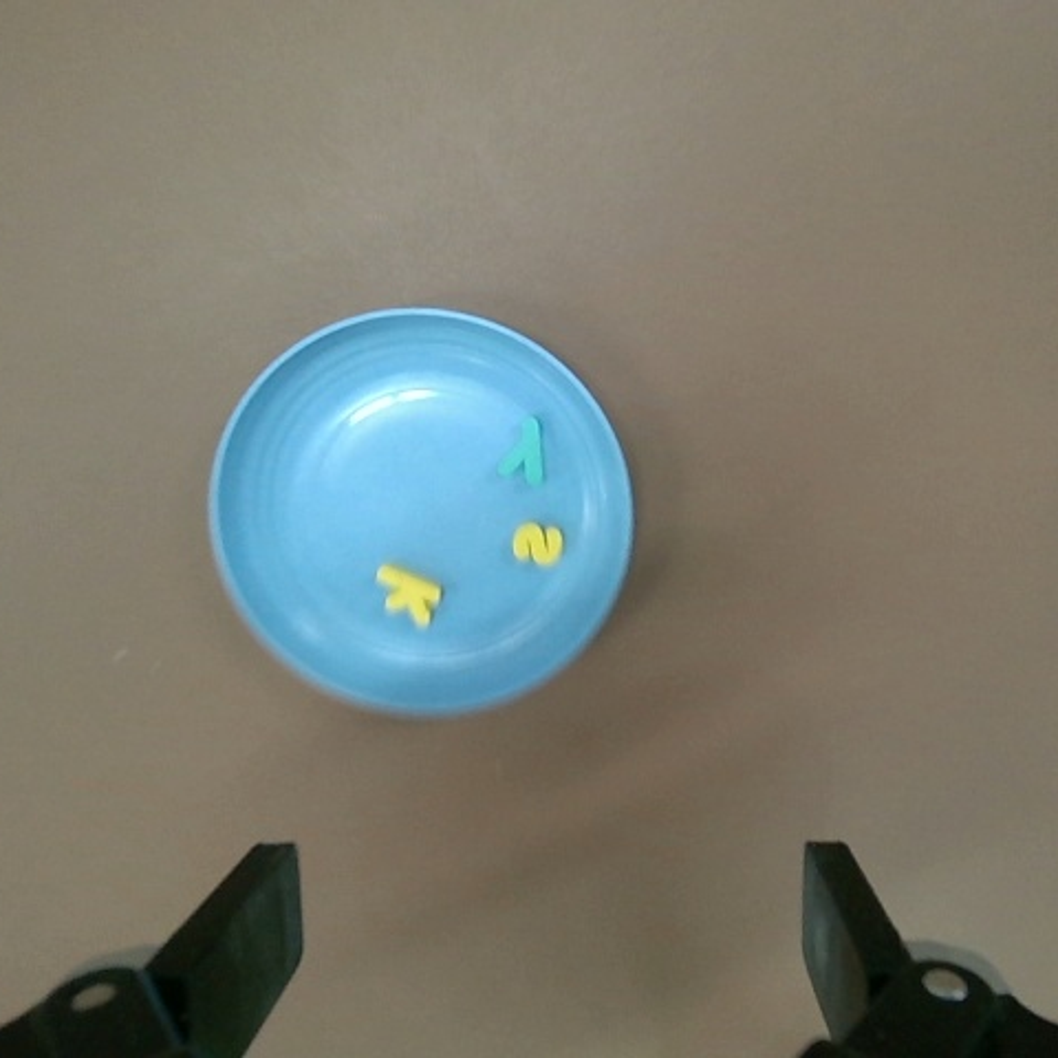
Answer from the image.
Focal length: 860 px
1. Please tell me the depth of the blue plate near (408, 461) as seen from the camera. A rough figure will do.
42 cm.
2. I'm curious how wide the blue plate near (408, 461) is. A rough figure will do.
20 cm.
